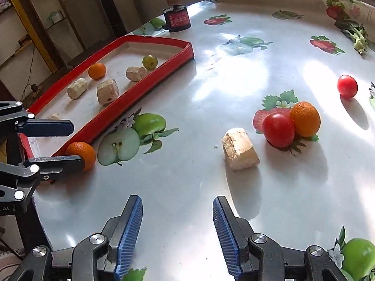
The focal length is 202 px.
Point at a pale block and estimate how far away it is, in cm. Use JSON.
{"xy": [239, 149], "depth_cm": 15.7}
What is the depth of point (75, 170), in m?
0.163
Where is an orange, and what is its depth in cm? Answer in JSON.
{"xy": [304, 118], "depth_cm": 15.9}
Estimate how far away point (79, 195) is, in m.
0.203
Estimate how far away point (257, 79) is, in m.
0.246
